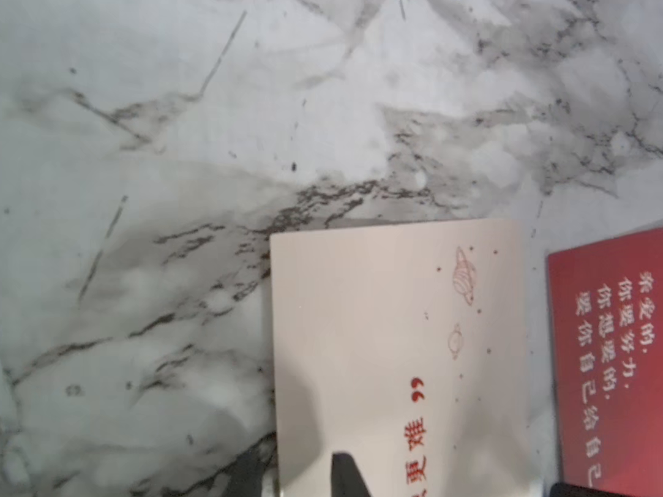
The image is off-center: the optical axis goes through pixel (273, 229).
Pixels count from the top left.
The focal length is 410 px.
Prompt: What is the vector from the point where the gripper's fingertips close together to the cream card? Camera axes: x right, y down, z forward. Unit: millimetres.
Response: [27, -35, 10]

